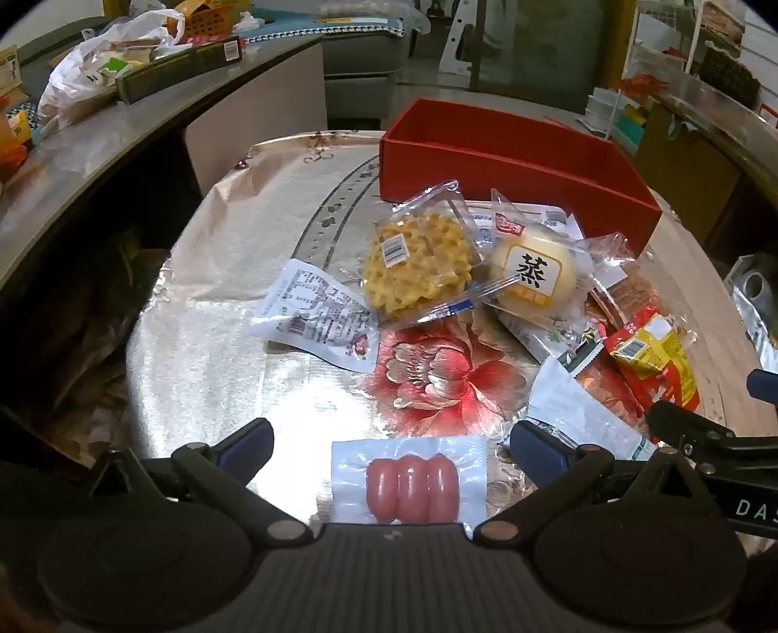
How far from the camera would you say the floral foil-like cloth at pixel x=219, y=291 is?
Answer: Around 28.0 cm.
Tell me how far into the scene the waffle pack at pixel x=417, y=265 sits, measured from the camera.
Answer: Around 23.1 cm.
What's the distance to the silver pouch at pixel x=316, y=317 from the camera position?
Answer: Around 24.1 cm.
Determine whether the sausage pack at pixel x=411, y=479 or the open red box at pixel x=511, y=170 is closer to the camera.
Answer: The sausage pack.
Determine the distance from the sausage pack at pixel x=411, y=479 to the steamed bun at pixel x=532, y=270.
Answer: Around 14.5 cm.
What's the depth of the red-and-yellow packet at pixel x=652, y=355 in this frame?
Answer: Around 22.1 cm.
